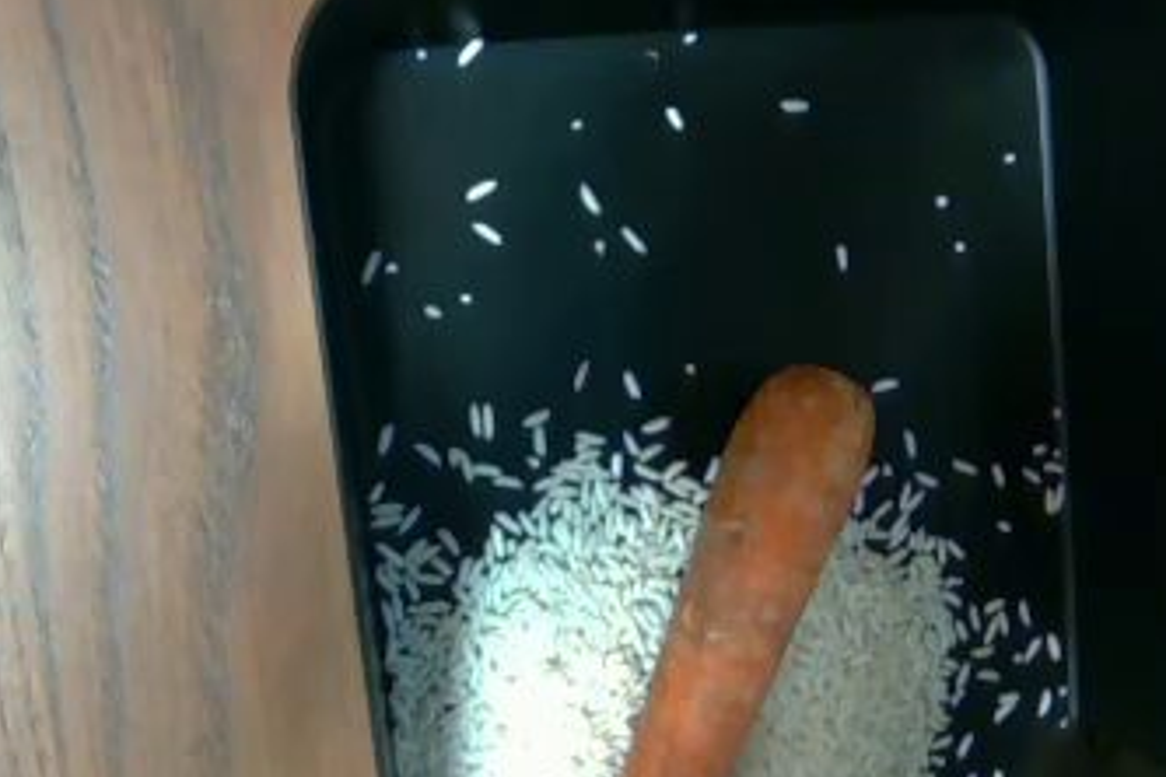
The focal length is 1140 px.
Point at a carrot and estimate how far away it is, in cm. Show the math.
Pixel: (800, 453)
Edge pixels: (664, 644), (770, 682)
Size in pixels = sqrt((770 - 664)**2 + (682 - 644)**2) = 113 px
Real size ~ 2.2 cm
Distance from the camera = focal length * real size / size in pixels = 1140 * 2.2 / 113 = 22.2 cm
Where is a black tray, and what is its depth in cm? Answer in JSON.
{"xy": [999, 50], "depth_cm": 25.6}
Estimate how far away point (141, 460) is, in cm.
22.3
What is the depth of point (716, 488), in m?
0.235
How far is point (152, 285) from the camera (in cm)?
22.0
